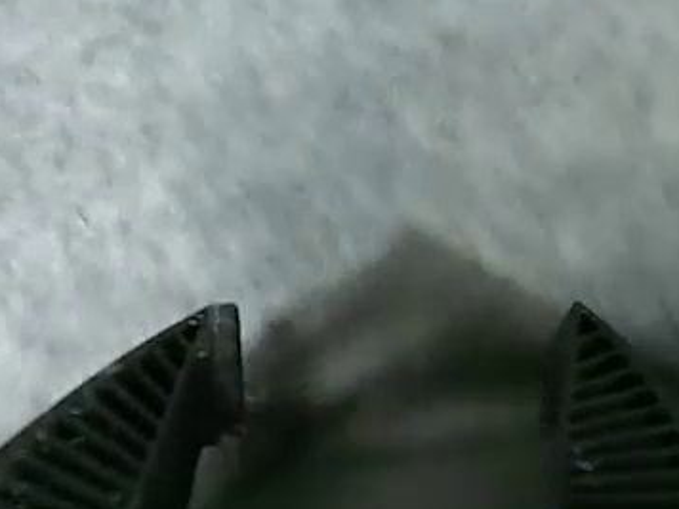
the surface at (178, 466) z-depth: 11.1 centimetres
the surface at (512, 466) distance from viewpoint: 13.5 centimetres
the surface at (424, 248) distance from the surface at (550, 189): 2.0 centimetres
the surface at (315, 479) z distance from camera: 13.5 centimetres
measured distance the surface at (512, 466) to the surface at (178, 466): 5.2 centimetres
